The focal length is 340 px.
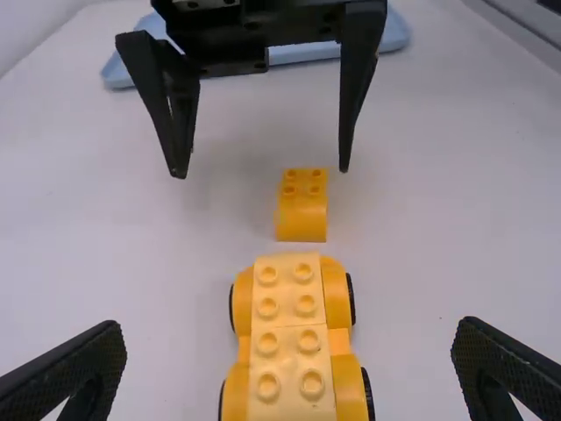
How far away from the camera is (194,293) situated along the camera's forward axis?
0.20 metres

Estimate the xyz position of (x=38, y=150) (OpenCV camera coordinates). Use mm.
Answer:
(-250, -63, 339)

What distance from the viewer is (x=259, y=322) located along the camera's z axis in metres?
0.14

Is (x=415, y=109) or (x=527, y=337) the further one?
(x=415, y=109)

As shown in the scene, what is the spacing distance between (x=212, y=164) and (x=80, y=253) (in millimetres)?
119

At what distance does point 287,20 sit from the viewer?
0.580 feet

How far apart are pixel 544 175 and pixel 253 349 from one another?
23.4 cm

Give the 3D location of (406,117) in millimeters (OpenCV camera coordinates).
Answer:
(106, -86, 306)

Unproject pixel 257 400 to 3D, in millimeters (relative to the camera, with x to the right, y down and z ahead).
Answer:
(-11, 68, 124)

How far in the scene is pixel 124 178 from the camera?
0.29 m

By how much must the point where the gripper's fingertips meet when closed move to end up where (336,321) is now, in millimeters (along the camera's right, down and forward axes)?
(22, 15, 62)

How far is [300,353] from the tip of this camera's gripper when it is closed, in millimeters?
44

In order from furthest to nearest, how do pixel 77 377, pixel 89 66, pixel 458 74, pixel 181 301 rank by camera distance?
pixel 89 66, pixel 458 74, pixel 181 301, pixel 77 377

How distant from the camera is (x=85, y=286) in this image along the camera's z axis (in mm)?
217

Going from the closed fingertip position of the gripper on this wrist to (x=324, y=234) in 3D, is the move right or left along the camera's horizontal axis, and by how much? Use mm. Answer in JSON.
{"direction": "right", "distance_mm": 23}

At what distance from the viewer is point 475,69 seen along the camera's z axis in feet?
1.16

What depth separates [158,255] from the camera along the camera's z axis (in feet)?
0.75

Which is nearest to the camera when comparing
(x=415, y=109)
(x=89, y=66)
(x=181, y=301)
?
(x=181, y=301)

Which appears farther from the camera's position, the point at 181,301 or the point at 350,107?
the point at 181,301

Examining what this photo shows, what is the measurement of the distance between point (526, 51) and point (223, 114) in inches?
13.13

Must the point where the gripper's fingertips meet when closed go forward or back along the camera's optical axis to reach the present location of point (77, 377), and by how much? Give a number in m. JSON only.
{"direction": "back", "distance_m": 0.021}

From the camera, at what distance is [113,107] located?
0.39 meters

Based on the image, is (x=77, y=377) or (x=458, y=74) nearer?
(x=77, y=377)

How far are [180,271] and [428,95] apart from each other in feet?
0.91

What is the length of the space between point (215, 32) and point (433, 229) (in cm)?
17.9

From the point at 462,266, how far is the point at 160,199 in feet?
0.71

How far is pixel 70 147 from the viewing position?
0.34 meters
